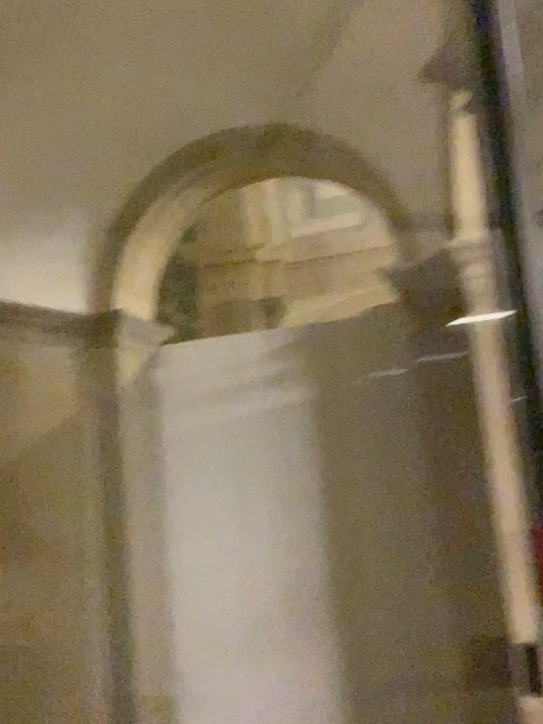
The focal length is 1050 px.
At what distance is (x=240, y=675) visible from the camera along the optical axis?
1.71 metres

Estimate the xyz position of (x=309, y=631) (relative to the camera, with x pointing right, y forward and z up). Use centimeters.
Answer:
(6, 177, -45)

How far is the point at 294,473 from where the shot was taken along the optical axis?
1.82 metres

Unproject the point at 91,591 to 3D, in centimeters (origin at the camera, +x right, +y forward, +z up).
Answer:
(-30, 172, -38)

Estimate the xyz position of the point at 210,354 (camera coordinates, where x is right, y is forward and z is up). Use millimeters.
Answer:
(-106, 1818, 13)

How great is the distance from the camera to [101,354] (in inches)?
69.4

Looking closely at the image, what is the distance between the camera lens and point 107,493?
5.74ft

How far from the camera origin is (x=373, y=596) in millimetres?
1783

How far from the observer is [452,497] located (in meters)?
1.83

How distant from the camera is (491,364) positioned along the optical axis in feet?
6.24

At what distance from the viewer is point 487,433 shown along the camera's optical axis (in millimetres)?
1848

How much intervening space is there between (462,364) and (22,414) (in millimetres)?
768

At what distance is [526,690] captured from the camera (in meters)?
1.78
